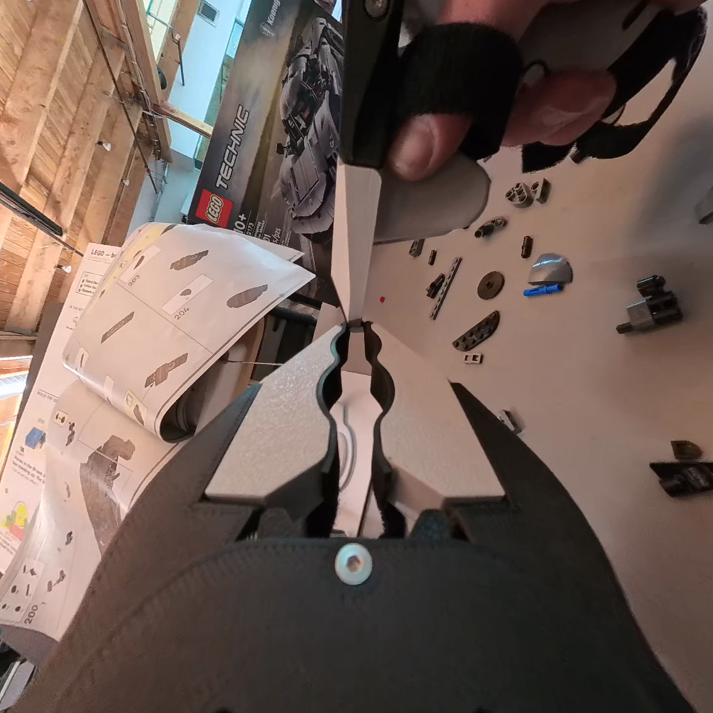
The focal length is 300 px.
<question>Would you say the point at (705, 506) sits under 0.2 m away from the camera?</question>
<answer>yes</answer>
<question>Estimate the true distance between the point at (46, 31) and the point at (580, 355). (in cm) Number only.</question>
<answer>584.3</answer>
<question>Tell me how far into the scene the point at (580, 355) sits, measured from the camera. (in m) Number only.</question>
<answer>0.175</answer>
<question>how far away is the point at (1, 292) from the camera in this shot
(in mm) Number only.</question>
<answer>3863</answer>
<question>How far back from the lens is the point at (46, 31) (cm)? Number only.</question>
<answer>324.6</answer>
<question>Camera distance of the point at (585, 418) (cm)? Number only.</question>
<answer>16.5</answer>
